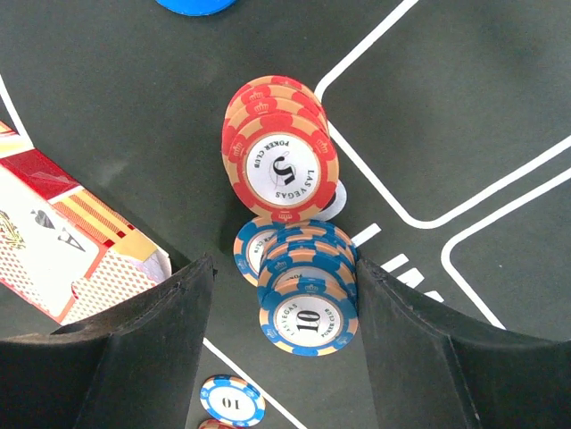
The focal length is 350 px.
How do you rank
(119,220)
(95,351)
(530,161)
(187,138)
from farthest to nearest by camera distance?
(119,220), (187,138), (530,161), (95,351)

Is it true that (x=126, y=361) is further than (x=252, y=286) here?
No

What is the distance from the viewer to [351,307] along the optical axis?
126 millimetres

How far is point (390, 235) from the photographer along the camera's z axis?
14.2 cm

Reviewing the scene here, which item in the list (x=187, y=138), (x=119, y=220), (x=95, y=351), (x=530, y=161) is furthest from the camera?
(x=119, y=220)

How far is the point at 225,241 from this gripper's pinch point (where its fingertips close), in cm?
3.0

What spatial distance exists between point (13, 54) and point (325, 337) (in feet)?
0.554

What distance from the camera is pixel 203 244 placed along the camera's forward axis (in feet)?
0.538

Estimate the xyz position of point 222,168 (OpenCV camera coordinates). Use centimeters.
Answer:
(-2.6, -2.1, 14.5)

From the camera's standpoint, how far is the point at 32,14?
133mm

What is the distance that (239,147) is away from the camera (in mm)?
122

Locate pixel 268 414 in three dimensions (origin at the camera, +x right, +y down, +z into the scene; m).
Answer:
(-0.011, 0.118, 0.208)

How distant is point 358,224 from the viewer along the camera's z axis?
0.143 m

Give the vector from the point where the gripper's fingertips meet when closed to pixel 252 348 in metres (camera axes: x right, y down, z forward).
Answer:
(-0.017, 0.050, 0.038)

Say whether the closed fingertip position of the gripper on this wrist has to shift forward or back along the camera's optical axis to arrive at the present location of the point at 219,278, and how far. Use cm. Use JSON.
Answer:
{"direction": "forward", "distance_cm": 2.2}

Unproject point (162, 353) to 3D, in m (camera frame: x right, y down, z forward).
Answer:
(-0.031, 0.034, 0.089)

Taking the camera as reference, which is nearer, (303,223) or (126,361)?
(126,361)

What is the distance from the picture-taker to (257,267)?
6.03 inches

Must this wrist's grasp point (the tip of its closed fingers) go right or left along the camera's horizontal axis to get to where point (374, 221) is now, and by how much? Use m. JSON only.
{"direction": "right", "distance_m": 0.037}

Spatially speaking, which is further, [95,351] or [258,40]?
[258,40]

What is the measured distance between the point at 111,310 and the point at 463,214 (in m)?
0.123

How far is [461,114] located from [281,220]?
0.072 m

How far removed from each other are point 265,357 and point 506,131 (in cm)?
15.3

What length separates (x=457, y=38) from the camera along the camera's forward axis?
0.109 metres

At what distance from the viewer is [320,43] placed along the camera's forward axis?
0.118 meters

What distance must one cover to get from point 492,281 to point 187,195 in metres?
0.133

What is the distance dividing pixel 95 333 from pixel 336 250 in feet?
0.279
